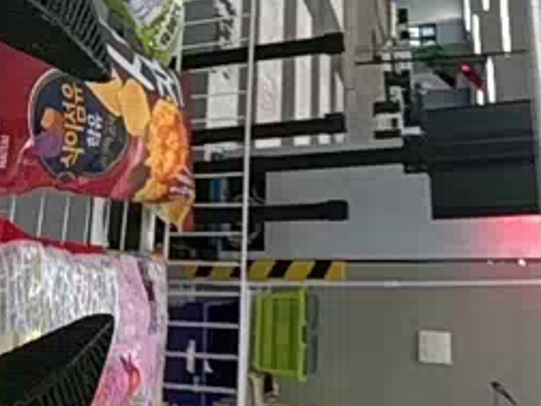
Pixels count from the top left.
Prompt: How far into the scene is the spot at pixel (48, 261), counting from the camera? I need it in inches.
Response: About 10.8 in

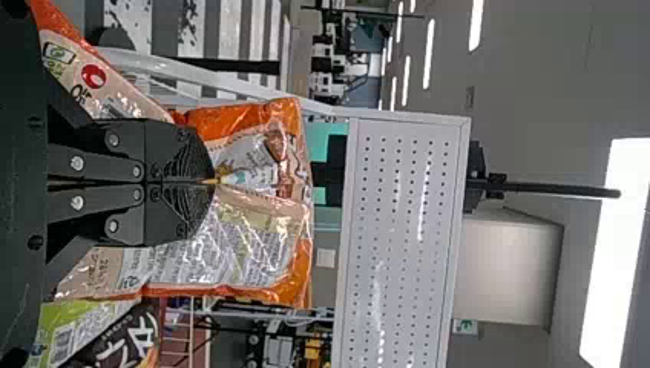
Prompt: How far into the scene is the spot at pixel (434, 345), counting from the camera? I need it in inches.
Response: About 22.2 in

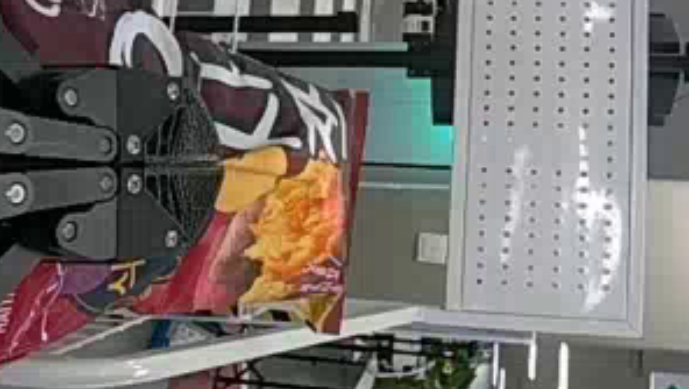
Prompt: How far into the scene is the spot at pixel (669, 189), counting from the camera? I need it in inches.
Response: About 76.7 in

